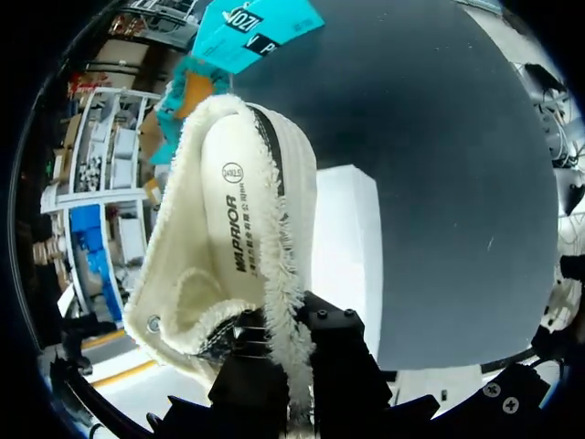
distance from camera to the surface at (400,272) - 27.0cm
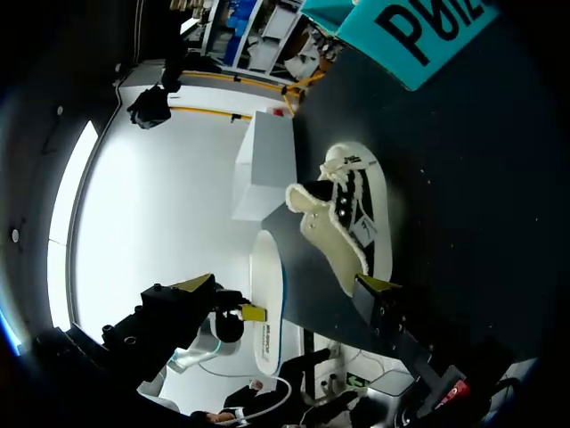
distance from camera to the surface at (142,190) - 136.6cm
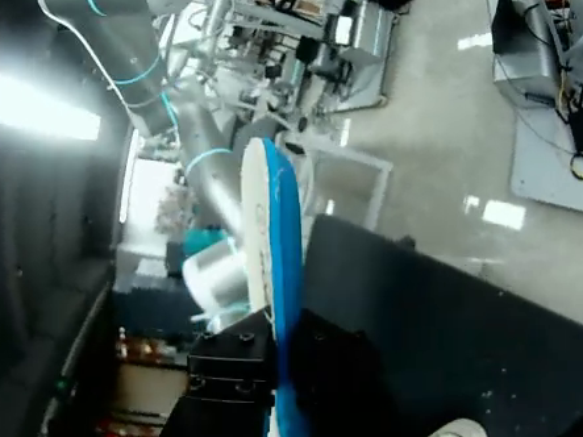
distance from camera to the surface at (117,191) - 473.1cm
